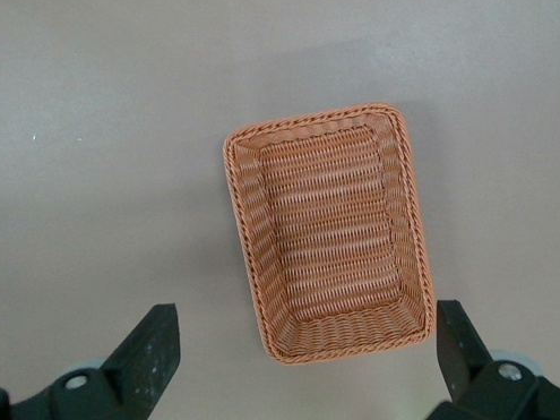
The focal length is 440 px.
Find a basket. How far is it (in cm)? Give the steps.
Location: (320, 181)
Endpoints: (309, 115), (353, 354)
Apparent size = sqrt((353 - 309)^2 + (354 - 115)^2) = 243 px
True size ≈ 33.1 cm
Depth = focal length * true size / apparent size = 440 * 33.1 / 243 = 59.9 cm
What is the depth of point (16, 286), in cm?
66.6
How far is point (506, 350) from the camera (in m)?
0.655
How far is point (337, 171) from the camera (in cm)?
62.9
